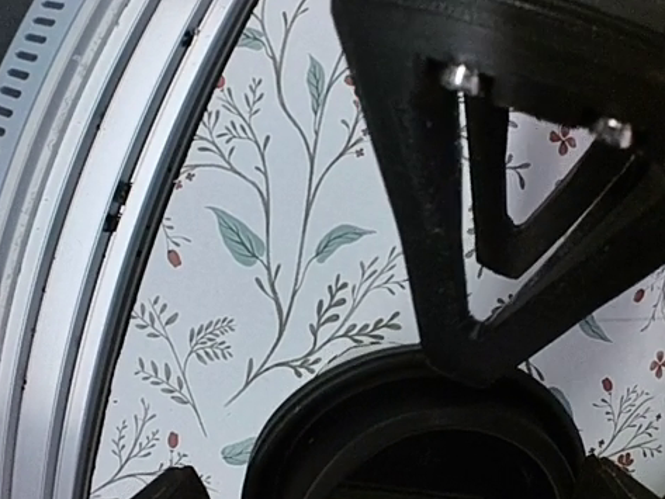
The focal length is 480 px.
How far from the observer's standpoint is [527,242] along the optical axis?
13.2cm

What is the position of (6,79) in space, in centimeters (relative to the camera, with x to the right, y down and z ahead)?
(-18.9, -9.6, 22.1)

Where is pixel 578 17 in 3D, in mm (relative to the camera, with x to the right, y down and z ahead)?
(27, -26, 44)

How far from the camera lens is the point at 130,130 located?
0.22m

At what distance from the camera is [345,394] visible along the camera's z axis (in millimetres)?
100

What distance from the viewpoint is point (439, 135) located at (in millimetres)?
67

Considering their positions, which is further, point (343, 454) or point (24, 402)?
point (24, 402)

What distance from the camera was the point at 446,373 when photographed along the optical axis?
9.4 cm

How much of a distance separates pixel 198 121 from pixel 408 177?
17.6 centimetres

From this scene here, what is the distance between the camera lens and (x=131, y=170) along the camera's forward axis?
221 millimetres

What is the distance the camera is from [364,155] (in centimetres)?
21.7

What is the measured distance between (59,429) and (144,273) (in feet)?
0.32

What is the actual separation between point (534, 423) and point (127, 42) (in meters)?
0.25

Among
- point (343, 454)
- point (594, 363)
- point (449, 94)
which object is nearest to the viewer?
point (449, 94)

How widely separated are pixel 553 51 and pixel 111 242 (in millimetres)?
219

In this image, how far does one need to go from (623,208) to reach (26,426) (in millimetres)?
279

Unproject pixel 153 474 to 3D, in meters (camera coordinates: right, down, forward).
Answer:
(-0.092, 0.111, 0.212)

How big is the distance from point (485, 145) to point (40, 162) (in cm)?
21.7

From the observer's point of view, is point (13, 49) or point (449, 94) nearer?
point (449, 94)

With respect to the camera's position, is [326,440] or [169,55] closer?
[326,440]

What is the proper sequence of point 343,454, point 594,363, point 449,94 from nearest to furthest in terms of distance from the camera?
point 449,94 → point 343,454 → point 594,363

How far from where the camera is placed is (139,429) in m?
0.21

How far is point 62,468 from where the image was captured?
0.695ft
